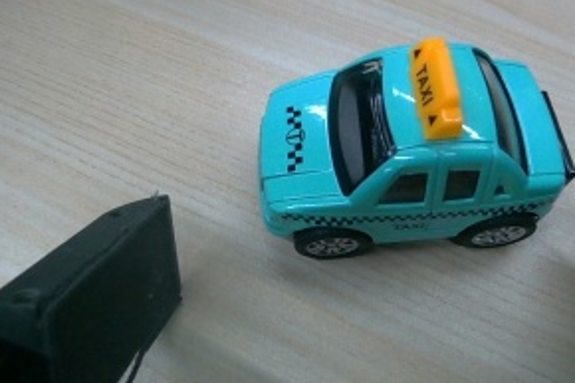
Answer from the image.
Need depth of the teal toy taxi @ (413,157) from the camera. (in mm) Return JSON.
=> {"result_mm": 77}
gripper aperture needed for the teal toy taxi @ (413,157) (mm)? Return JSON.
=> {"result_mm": 40}
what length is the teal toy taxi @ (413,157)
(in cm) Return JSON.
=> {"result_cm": 6.2}
